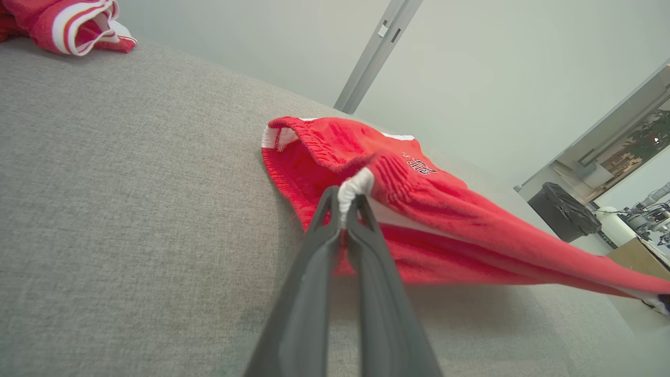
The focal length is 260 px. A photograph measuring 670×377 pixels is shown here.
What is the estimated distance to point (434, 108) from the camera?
831mm

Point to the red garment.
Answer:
[445,220]

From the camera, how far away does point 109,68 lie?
228mm

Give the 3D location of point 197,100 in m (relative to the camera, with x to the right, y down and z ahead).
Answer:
(-0.139, -0.078, 0.254)

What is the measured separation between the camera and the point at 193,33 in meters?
0.560

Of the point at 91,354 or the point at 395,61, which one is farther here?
the point at 395,61

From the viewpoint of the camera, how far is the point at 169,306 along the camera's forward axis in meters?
0.129

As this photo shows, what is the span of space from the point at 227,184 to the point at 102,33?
0.643ft

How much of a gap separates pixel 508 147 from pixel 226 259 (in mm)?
1169

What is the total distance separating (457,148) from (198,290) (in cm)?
101.1

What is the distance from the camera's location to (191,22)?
54.6cm

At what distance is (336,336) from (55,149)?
0.698ft

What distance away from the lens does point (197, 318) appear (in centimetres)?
13.1

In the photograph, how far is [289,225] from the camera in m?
0.197

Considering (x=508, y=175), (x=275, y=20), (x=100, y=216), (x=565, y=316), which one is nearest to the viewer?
(x=100, y=216)

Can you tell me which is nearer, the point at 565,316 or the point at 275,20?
the point at 565,316

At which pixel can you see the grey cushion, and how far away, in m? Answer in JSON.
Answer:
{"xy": [131, 209], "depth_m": 0.150}

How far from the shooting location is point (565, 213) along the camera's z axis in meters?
1.069

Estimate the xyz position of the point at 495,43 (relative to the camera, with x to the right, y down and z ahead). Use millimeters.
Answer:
(454, -383, 711)
